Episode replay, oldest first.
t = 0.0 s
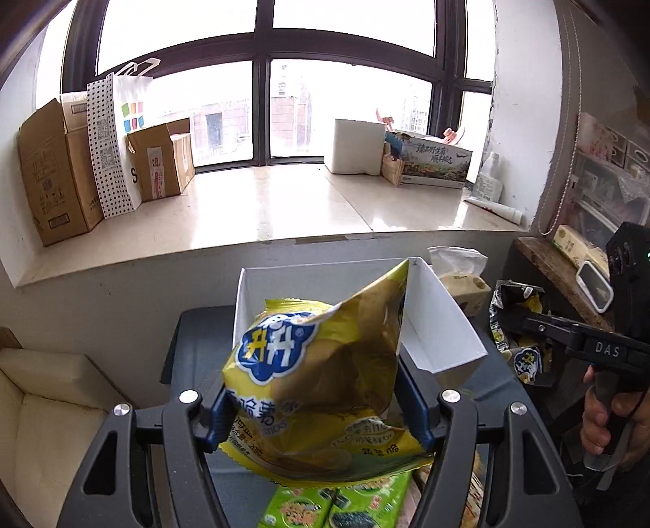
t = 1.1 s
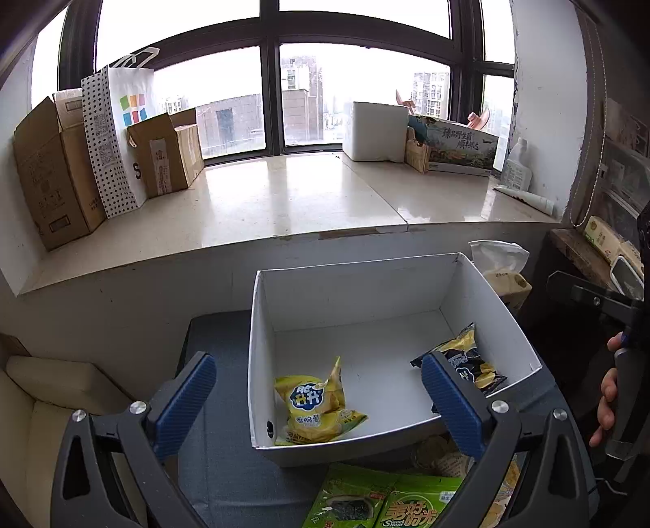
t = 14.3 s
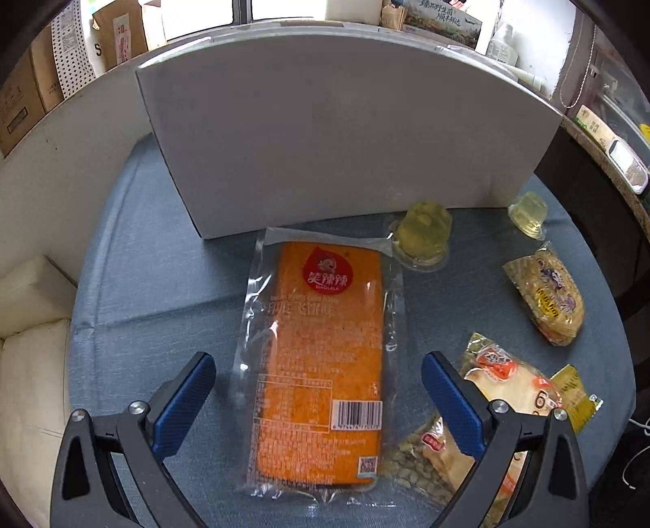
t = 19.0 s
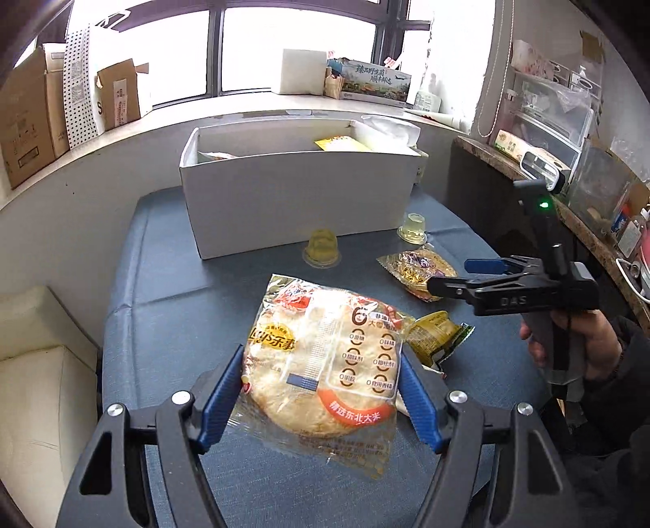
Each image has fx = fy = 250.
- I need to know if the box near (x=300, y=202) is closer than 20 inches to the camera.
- yep
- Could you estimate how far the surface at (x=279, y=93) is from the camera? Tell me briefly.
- About 26.0 inches.
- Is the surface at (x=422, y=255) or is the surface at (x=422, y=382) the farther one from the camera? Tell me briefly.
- The surface at (x=422, y=255) lies farther out.
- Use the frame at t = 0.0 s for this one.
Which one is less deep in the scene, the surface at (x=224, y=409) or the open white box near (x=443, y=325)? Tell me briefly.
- The surface at (x=224, y=409) is closer to the camera.
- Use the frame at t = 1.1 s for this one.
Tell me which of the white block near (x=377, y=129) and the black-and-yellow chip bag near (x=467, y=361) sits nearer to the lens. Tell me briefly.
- The black-and-yellow chip bag is in front.
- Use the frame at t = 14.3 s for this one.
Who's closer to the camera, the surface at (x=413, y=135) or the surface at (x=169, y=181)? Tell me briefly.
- The surface at (x=413, y=135) is nearer the lens.
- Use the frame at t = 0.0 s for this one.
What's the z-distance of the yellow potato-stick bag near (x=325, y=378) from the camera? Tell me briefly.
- Roughly 3.0 inches from the viewpoint.
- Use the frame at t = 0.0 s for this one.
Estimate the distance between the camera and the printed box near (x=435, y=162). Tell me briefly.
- About 26.9 inches.
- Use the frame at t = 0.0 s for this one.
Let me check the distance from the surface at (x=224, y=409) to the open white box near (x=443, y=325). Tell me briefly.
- I get 13.5 inches.
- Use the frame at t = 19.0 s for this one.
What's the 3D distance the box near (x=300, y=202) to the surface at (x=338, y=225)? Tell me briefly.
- I'd say 2.6 inches.
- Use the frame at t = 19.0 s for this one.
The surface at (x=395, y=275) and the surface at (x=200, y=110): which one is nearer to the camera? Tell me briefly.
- The surface at (x=395, y=275) sits closer.
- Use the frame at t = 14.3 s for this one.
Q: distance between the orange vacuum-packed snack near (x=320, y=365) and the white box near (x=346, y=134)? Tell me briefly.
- Best guess: 4.5 inches.
